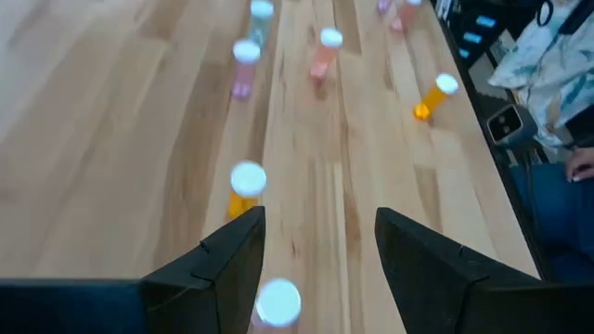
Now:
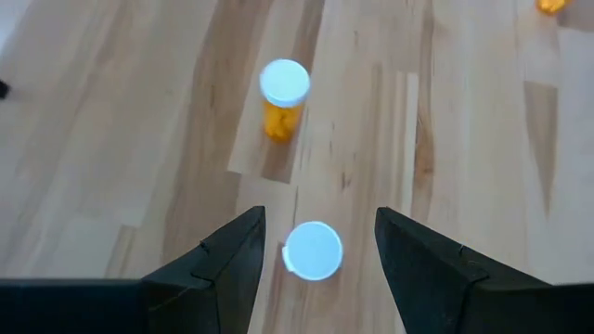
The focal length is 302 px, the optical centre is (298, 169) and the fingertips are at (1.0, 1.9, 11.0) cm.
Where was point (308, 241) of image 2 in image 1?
[276, 293]
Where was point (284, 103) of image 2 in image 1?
[246, 193]
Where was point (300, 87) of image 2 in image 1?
[259, 181]
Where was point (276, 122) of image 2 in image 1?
[239, 206]
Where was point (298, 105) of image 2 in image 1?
[256, 194]
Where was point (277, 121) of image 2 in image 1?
[239, 206]
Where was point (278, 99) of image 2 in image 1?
[243, 190]
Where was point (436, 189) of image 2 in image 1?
[364, 252]
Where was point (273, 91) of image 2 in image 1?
[240, 185]
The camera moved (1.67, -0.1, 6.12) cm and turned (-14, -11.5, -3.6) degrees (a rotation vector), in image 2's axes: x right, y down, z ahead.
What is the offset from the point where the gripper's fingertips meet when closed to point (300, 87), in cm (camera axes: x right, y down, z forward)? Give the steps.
Match in image 1: (259, 181)
Lens distortion: small
Without the rotation = (259, 181) rotated by (14, 11.5, 3.6) degrees = (322, 106)
Parallax in x = 322 - 300 = 22 px
Pixels from centre = 322 - 298 = 24 px
Depth = (focal length * move right - pixels from centre * move ahead) / parallax = (302 * 1.67 - 24 * 6.12) / 22 = (504.34 - 146.88) / 22 = 357.46 / 22 = 16.2 cm
Right of the camera = (x - centre x) * depth / focal length = (300 - 298) * 16.2 / 302 = 0.1 cm
Down from the camera = (y - centre y) * depth / focal length = (87 - 169) * 16.2 / 302 = -4.4 cm
From the fingertips = (right, down, depth) - fingertips = (0.1, -4.4, 16.2) - (1.0, 1.9, 11.0) = (-0.9, -6.3, 5.2) cm
Between the fingers? no
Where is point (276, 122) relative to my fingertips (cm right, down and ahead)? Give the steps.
Match in image 1: (239, 206)
Lens distortion: small
Without the rotation = (239, 206) rotated by (14, 11.5, 3.6) degrees = (301, 130)
Parallax in x = 301 - 276 = 25 px
Pixels from centre = 301 - 298 = 3 px
Depth = (focal length * move right - pixels from centre * move ahead) / parallax = (302 * 1.67 - 3 * 6.12) / 25 = (504.34 - 18.36) / 25 = 485.98 / 25 = 19.4 cm
Right of the camera = (x - centre x) * depth / focal length = (276 - 298) * 19.4 / 302 = -1.4 cm
Down from the camera = (y - centre y) * depth / focal length = (122 - 169) * 19.4 / 302 = -3.0 cm
From the fingertips = (right, down, depth) - fingertips = (-1.4, -3.0, 19.4) - (1.0, 1.9, 11.0) = (-2.4, -4.9, 8.4) cm
Between the fingers? no
